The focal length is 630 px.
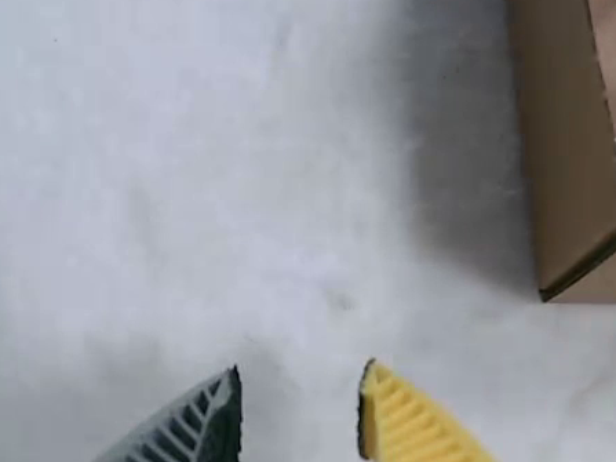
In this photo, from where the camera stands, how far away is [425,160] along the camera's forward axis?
0.548ft

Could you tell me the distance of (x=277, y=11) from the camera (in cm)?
17.4

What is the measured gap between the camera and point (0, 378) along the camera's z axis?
14.9cm

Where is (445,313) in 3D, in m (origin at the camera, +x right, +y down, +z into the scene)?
(0.034, 0.021, 0.157)

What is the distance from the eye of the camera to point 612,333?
0.512 ft

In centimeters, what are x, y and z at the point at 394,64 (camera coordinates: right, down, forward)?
(2.3, -4.4, 17.1)

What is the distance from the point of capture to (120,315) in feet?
0.50

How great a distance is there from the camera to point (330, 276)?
15.4cm

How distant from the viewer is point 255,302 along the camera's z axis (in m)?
0.15

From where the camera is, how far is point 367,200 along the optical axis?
0.16m

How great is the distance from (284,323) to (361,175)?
4.2 cm

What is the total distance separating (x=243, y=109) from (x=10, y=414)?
9.6 cm

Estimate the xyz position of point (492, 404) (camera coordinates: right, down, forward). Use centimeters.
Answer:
(4.4, 4.2, 15.2)

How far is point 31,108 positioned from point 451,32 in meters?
0.11

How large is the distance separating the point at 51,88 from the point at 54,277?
0.05m

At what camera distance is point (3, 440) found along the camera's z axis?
5.72 inches

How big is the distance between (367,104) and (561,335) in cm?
7.6

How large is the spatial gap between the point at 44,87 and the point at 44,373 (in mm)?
75
